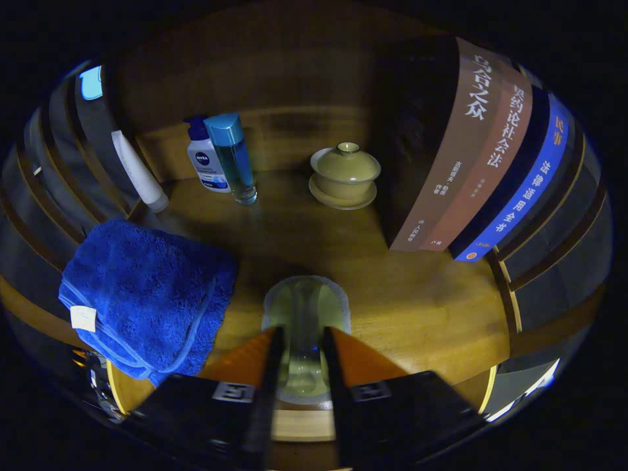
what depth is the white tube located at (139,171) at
218 millimetres
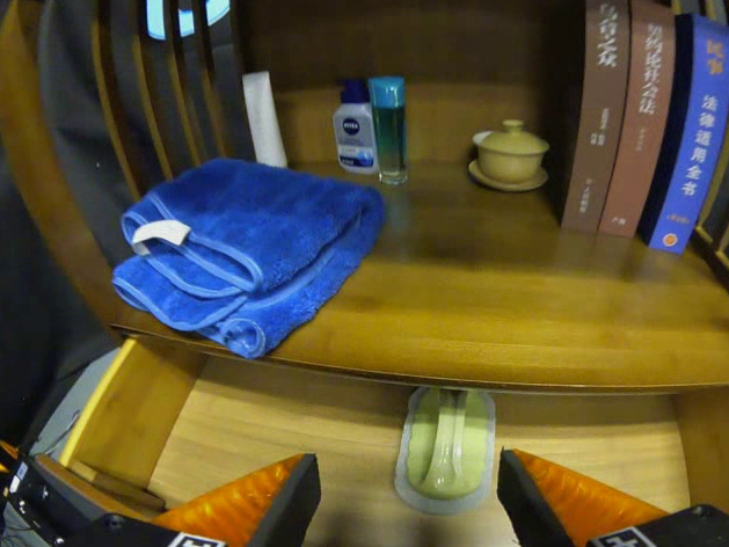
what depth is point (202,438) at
303 millimetres
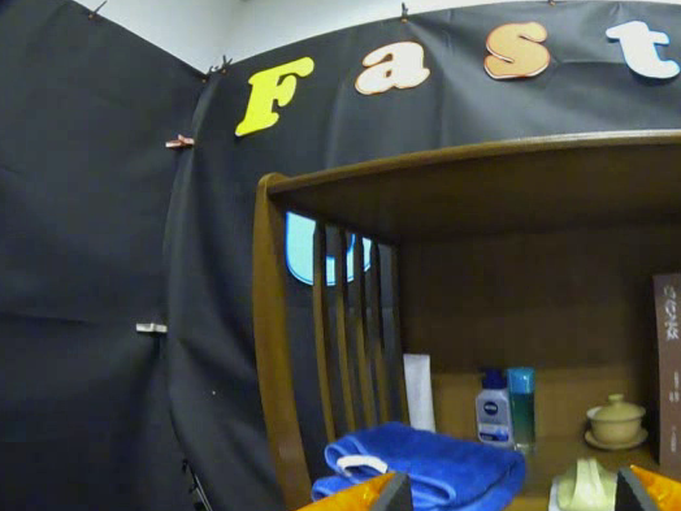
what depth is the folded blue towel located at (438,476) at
341 millimetres
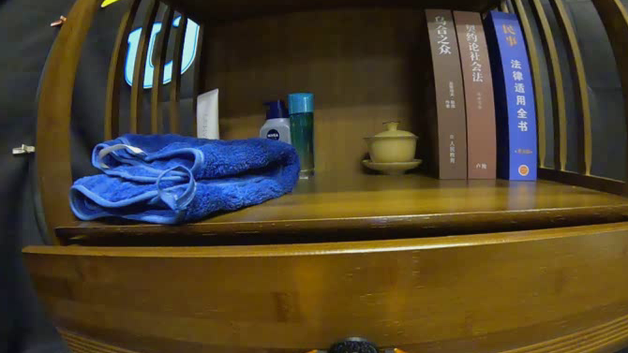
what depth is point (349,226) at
183 millimetres
